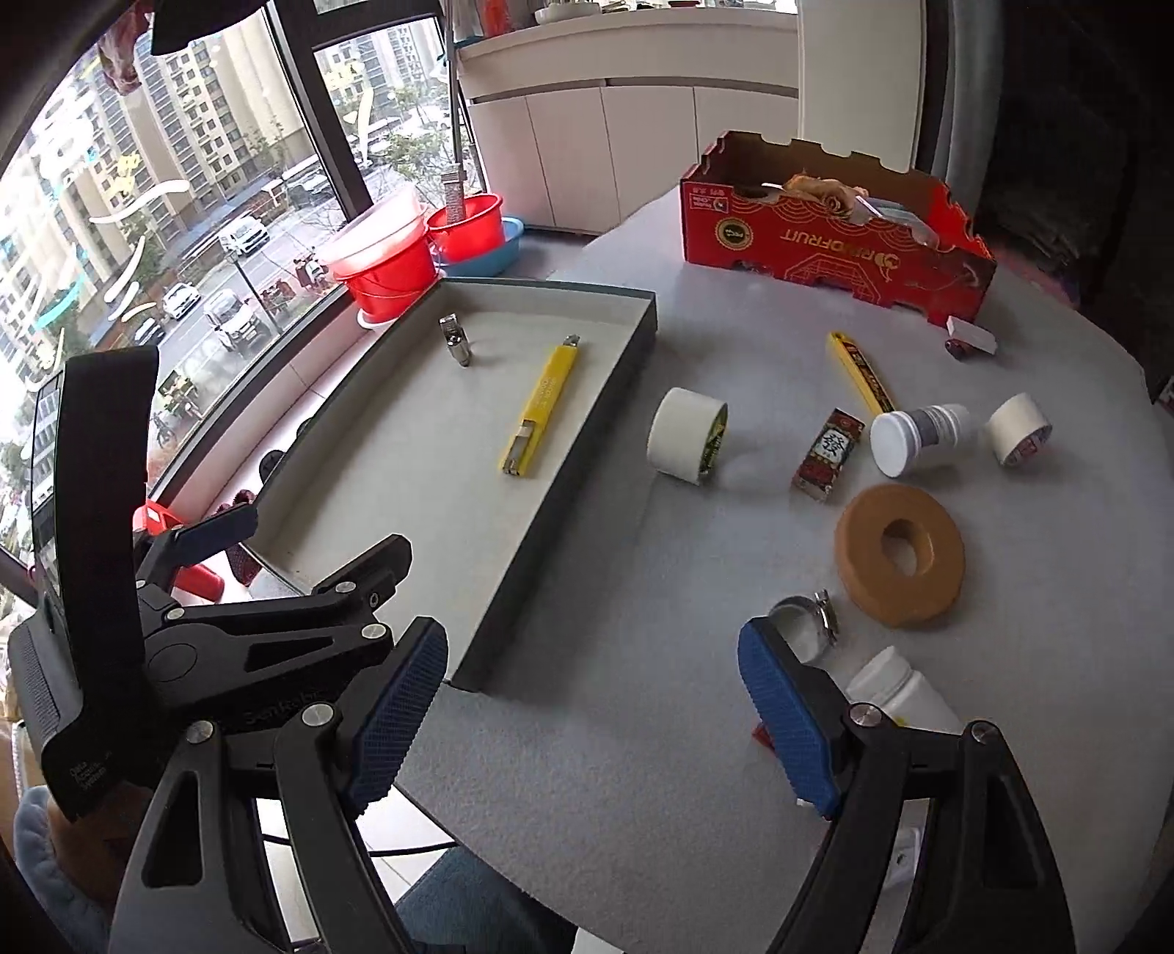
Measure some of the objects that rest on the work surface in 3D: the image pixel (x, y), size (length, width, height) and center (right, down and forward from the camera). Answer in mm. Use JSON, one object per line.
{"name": "white plastic bottle", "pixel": [902, 442], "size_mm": [74, 35, 40], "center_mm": [209, -22, 223]}
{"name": "white tape roll", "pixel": [687, 429], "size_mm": [41, 33, 47], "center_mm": [55, -18, 245]}

